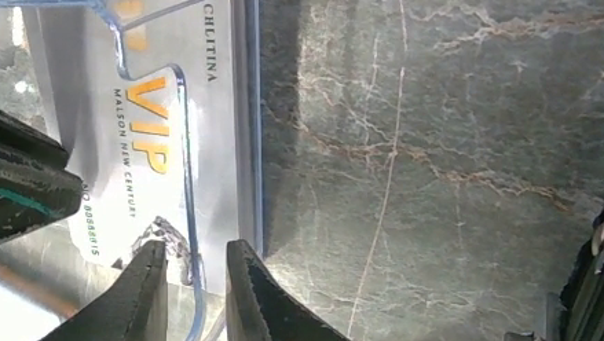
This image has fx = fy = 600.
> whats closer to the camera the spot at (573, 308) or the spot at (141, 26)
The spot at (573, 308)
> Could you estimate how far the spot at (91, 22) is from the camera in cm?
16.4 centimetres
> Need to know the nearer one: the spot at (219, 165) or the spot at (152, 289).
The spot at (152, 289)
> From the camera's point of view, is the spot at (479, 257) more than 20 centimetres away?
No
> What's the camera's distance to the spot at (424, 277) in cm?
16.1 centimetres
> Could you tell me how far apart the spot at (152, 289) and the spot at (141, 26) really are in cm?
8.0 centimetres
